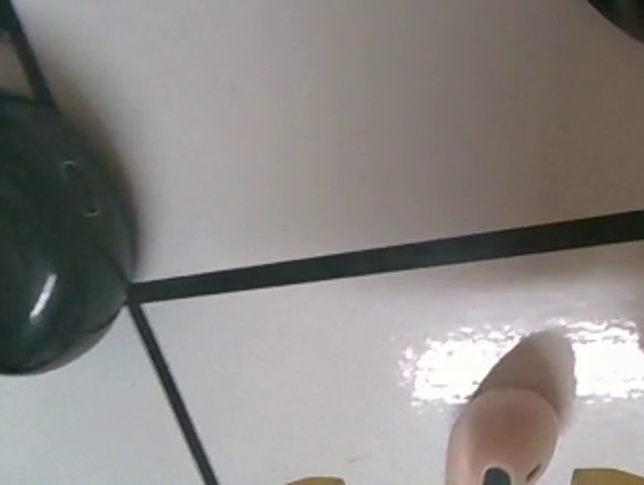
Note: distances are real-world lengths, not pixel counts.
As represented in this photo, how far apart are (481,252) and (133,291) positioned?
0.219 feet

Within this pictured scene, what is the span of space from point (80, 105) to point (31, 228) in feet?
0.07

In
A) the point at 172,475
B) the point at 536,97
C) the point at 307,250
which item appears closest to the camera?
the point at 536,97

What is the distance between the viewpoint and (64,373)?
0.550ft

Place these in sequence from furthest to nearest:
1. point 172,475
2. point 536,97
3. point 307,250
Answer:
point 172,475 > point 307,250 > point 536,97

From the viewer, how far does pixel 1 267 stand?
5.17 inches

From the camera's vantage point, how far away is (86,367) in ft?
0.54

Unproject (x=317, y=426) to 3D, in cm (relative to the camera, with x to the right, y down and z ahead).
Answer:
(0.0, 3.1, 13.8)

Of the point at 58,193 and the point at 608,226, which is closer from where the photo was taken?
the point at 608,226

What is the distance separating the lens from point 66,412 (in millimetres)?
173

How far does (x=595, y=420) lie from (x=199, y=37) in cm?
7.9

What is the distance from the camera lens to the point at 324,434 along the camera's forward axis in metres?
0.14

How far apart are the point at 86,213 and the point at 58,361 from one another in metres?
0.03

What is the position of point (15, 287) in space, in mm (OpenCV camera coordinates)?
(-46, 7, 132)

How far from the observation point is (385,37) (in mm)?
104

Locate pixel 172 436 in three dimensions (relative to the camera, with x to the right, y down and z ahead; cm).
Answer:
(-2.8, 3.7, 15.9)

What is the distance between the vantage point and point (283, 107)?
4.57 inches

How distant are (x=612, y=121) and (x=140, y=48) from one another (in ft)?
0.23

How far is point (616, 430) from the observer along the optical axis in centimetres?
10.9

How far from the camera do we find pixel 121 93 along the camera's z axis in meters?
0.13

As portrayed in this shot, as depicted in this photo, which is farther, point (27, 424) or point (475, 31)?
point (27, 424)

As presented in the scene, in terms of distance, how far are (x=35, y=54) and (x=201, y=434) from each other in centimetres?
7.2
